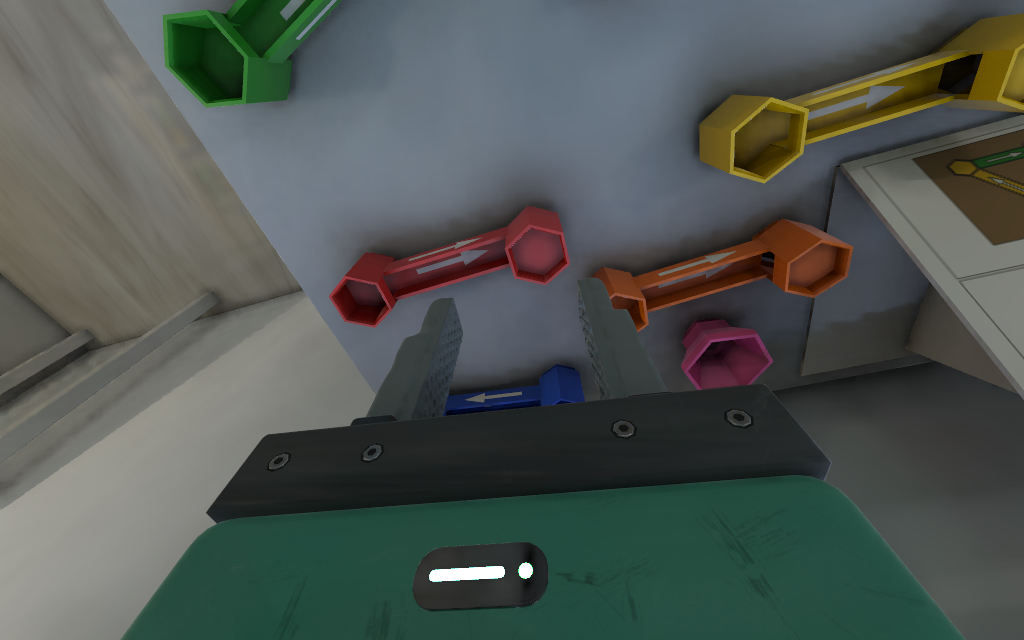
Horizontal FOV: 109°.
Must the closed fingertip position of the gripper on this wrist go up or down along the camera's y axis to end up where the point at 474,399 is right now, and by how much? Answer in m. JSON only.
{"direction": "down", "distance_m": 0.079}

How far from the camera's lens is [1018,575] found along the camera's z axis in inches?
8.73

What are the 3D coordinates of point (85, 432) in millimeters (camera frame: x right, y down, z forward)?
(-878, 232, 755)

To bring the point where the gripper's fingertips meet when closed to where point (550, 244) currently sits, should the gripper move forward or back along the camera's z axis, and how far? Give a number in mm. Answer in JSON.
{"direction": "forward", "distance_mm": 71}

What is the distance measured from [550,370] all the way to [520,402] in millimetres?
41

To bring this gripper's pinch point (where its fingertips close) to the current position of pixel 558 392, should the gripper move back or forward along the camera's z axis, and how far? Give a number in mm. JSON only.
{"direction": "forward", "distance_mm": 140}

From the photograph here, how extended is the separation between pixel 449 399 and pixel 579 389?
12.3cm

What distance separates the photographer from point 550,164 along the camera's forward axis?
24.6cm

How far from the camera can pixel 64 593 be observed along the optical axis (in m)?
0.42

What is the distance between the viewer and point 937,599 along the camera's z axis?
223mm

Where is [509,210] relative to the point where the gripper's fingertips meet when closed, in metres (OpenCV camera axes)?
(-0.004, -0.073, 0.099)

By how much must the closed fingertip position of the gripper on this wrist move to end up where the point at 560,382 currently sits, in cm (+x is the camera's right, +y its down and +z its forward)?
(3.9, 5.9, 14.9)

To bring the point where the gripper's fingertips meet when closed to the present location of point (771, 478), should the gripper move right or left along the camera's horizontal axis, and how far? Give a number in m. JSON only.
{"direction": "right", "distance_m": 0.038}

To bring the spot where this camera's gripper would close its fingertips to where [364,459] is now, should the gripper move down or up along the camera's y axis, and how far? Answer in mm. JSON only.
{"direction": "down", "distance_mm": 34}

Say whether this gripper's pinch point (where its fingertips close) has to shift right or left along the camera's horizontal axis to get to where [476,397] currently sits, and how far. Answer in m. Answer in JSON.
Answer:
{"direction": "left", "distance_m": 0.035}

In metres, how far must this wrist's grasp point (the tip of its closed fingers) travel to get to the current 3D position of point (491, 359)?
0.18

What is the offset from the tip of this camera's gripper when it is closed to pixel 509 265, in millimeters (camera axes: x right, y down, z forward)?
(-4, -33, 93)

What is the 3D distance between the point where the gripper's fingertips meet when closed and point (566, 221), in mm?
128

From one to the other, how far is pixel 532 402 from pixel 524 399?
0.072 feet

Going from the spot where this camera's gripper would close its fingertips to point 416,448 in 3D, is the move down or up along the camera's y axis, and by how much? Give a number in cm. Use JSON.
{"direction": "down", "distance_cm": 3.1}
